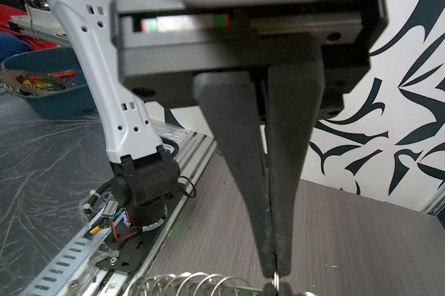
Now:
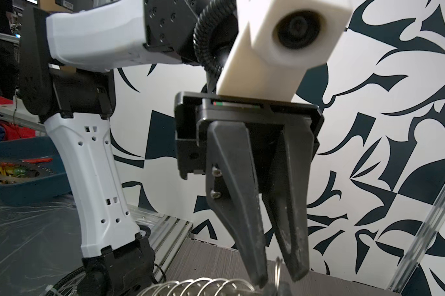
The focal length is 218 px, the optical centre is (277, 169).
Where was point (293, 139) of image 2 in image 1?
moved
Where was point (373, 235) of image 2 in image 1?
[416, 156]
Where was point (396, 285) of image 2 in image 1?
[432, 208]
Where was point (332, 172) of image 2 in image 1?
[377, 80]
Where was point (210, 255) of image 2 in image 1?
hidden
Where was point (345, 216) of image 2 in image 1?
[385, 134]
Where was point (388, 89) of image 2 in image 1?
out of view
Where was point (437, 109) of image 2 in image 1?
out of view
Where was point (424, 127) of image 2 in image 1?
out of view
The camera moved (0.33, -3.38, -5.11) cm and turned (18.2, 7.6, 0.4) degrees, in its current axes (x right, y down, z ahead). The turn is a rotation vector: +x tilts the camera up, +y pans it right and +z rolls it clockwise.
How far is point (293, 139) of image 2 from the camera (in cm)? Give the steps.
Same point in image 1: it moved, so can't triangulate
Depth ≈ 14.3 cm
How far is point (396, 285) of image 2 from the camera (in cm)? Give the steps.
Same point in image 1: (432, 208)
Lens distortion: small, but non-square pixels can throw off triangulation
Depth ≈ 75.9 cm
